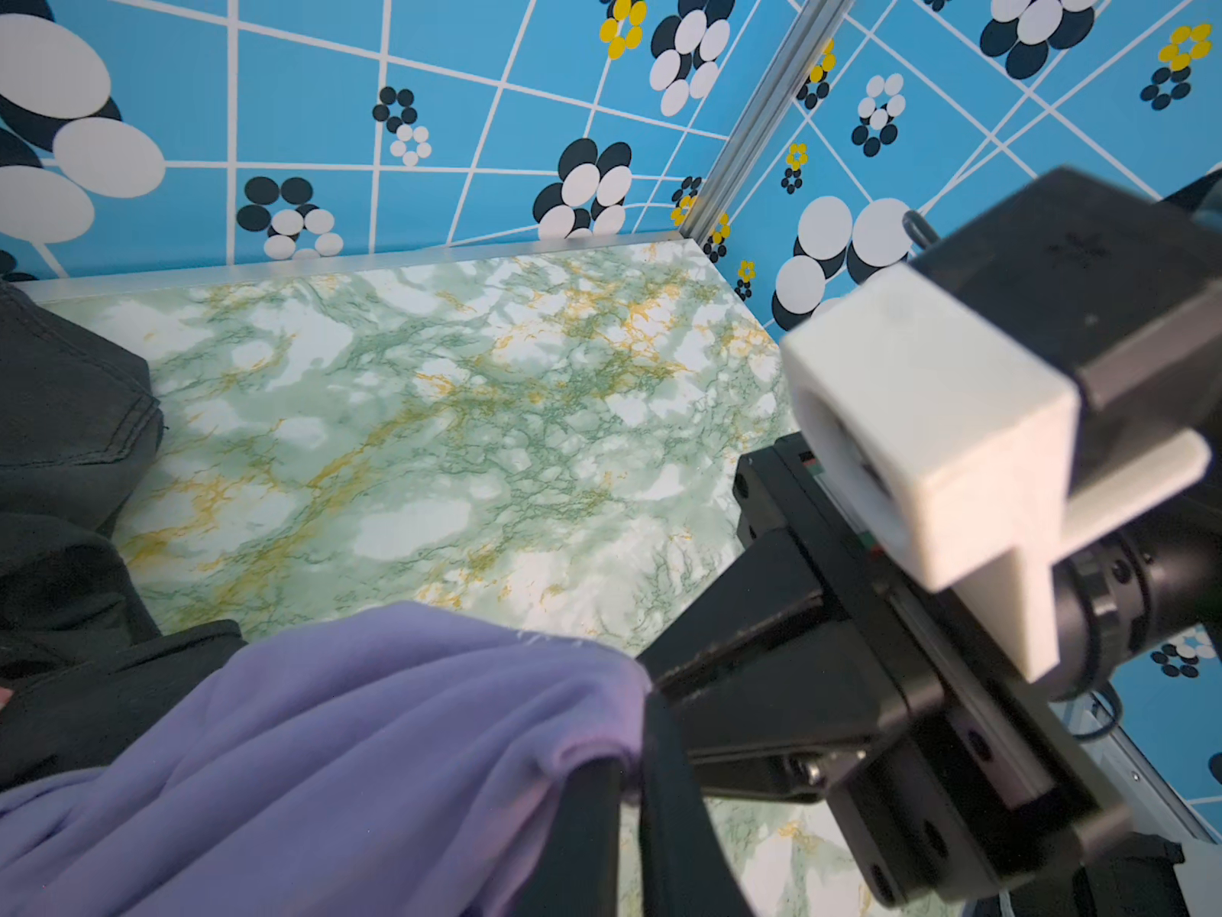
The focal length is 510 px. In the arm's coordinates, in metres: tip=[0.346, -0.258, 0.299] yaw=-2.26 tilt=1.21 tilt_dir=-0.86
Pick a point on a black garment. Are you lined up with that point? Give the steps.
Black garment: at (23, 371)
Spot straight below the gripper: (412, 839)
Offset right in the image ≈ -0.259 m
Offset up in the image ≈ 0.184 m
Image right, in the arm's axes = (cos(yaw), sin(yaw)) = (cos(-2.26), sin(-2.26)) = (-0.636, -0.772)
Image up, in the arm's axes = (-sin(yaw), cos(yaw)) = (0.772, -0.636)
Move = offset right × image right + offset up × image up = -0.259 × (-0.636, -0.772) + 0.184 × (0.772, -0.636) = (0.307, 0.083) m
Target = tip + move = (0.346, -0.258) + (0.307, 0.083) = (0.653, -0.175) m
Distance to move = √(0.307² + 0.083²) = 0.318 m
Lined up (within 0.02 m)? 0.318 ≥ 0.02, so no
